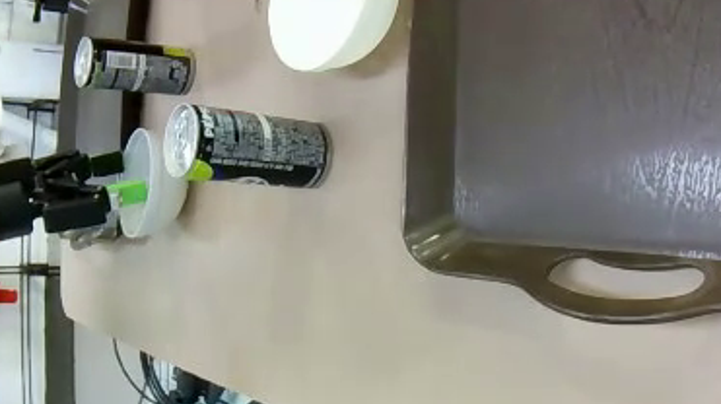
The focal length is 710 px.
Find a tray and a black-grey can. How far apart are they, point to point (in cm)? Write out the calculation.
Tray: pixel (661, 49), depth ≈ 30.6 cm
Black-grey can: pixel (212, 144), depth ≈ 45.4 cm
Gap in the image plane ≈ 24.3 cm
Depth gap = 45.4 - 30.6 = 14.8 cm
Straight-line distance = √(gap in the image plane² + depth gap²) = √(24.3² + 14.8²) = 28.5 cm
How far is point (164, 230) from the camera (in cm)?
75.4
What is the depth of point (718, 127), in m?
0.288
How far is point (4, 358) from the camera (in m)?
3.627
